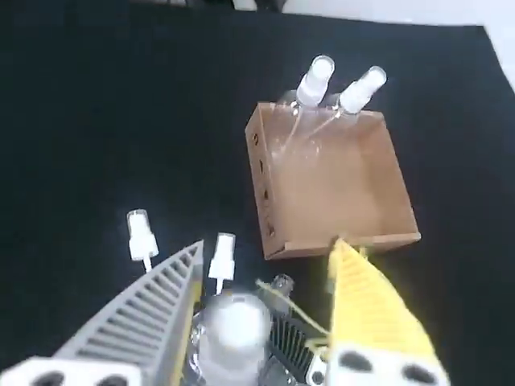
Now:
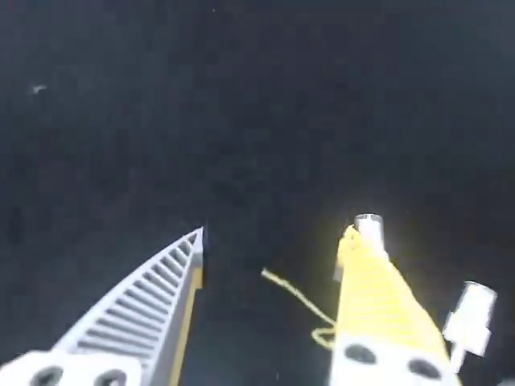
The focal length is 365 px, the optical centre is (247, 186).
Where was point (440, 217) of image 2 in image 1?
[194, 195]
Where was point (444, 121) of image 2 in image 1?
[184, 124]
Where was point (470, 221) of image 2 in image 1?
[216, 190]
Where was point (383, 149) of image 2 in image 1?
[142, 158]
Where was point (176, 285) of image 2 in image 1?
on the gripper
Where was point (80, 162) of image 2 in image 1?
out of view
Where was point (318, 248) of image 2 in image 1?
[106, 248]
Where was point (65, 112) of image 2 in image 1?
out of view
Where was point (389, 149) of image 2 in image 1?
[146, 157]
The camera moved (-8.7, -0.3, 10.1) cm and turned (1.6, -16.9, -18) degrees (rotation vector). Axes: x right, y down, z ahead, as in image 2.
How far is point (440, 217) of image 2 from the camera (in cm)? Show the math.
Match in image 1: (194, 195)
Lens distortion: small
Without the rotation = (194, 195) rotated by (-1.6, 16.9, 18) degrees = (299, 205)
Shift in x = 299 - 440 = -141 px
Pixels from centre = 299 - 247 = 52 px
Depth = (focal length * move right - pixels from centre * move ahead) / shift = (365 * (-8.7) - 52 * 10.1) / (-141) = (-3175.5 - 525.2) / (-141) = -3700.7 / (-141) = 26.2 cm
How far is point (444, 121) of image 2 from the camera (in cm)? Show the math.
Match in image 1: (184, 124)
Lens distortion: small
Without the rotation = (184, 124) rotated by (-1.6, 16.9, 18) degrees = (311, 135)
Shift in x = 311 - 444 = -133 px
Pixels from centre = 311 - 247 = 64 px
Depth = (focal length * move right - pixels from centre * move ahead) / shift = (365 * (-8.7) - 64 * 10.1) / (-133) = (-3175.5 - 646.4) / (-133) = -3821.9 / (-133) = 28.7 cm
